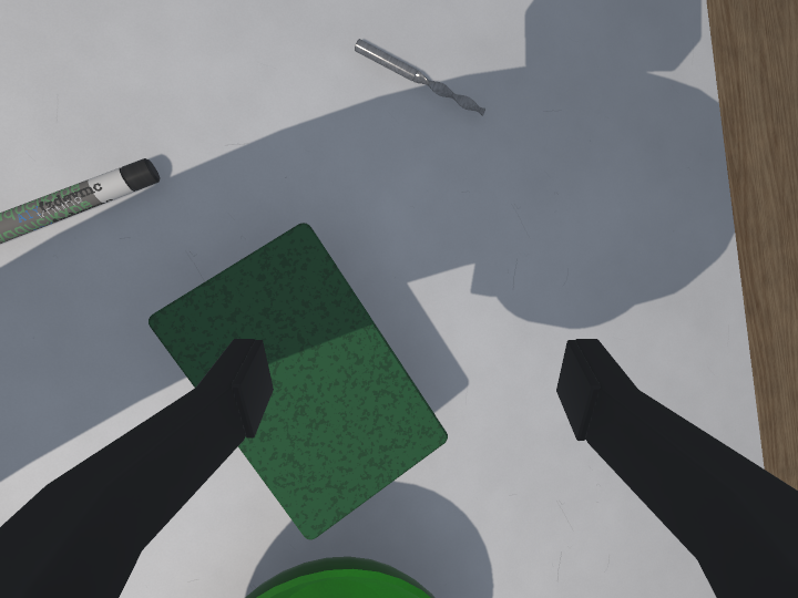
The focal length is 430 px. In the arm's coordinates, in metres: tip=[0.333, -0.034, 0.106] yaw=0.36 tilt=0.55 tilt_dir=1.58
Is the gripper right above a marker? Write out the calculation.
Marker: pixel (77, 198)
Spot straight below the gripper: (381, 338)
Error right in the image ≈ -0.125 m
Error up in the image ≈ 0.059 m
Image right, in the arm's axes = (cos(yaw), sin(yaw)) = (cos(0.36), sin(0.36)) = (0.936, 0.352)
Image up, in the arm's axes = (-sin(yaw), cos(yaw)) = (-0.352, 0.936)
Move = error right * image right + error up * image up = -0.125 * (0.936, 0.352) + 0.059 * (-0.352, 0.936) = (-0.138, 0.011) m
New position = tip + move = (0.333, -0.034) + (-0.138, 0.011) = (0.195, -0.023) m
Length of the move = sqrt((-0.138)^2 + 0.011^2) = 0.138 m
Lined up (within 0.02 m)? 0.138 >= 0.02, so no
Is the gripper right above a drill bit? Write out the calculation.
Drill bit: pixel (413, 74)
Spot straight below the gripper: (381, 338)
Error right in the image ≈ 0.020 m
Error up in the image ≈ 0.125 m
Image right, in the arm's axes = (cos(yaw), sin(yaw)) = (cos(0.36), sin(0.36)) = (0.936, 0.352)
Image up, in the arm's axes = (-sin(yaw), cos(yaw)) = (-0.352, 0.936)
Move = error right * image right + error up * image up = 0.020 * (0.936, 0.352) + 0.125 * (-0.352, 0.936) = (-0.025, 0.124) m
New position = tip + move = (0.333, -0.034) + (-0.025, 0.124) = (0.308, 0.090) m
Length of the move = sqrt((-0.025)^2 + 0.124^2) = 0.126 m
Lined up (within 0.02 m)? 0.126 >= 0.02, so no
